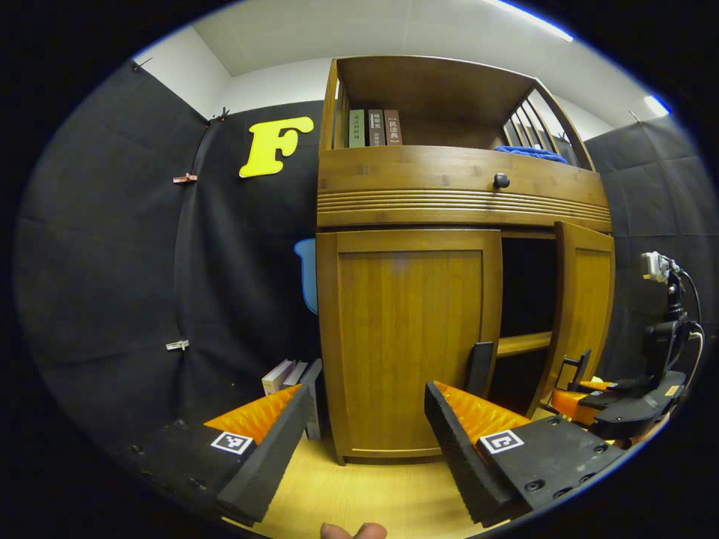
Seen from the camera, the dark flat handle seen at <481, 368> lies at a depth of 29.7 centimeters.
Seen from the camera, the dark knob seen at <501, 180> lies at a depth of 29.8 centimeters.
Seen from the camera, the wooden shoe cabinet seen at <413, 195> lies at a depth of 33.9 centimeters.
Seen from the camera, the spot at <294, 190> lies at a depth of 79.2 centimeters.
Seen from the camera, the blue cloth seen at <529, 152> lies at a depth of 37.9 centimeters.
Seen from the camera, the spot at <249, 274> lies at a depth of 79.2 centimeters.
